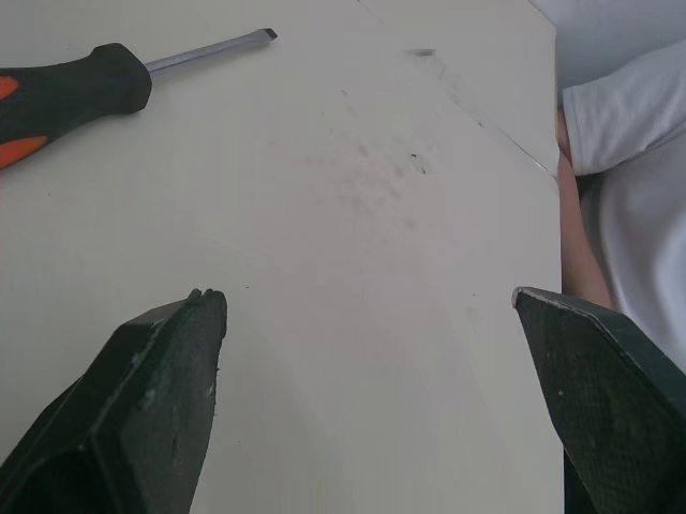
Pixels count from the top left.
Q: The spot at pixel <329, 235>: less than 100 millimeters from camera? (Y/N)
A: N
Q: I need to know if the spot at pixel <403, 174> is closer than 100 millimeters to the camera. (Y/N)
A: N
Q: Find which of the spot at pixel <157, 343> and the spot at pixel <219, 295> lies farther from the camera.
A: The spot at pixel <219, 295>
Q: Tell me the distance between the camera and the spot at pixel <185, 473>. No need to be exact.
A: 74 millimeters
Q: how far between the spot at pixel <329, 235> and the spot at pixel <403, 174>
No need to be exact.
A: 75 millimeters
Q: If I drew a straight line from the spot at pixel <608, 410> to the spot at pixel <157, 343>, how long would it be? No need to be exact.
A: 72 millimeters
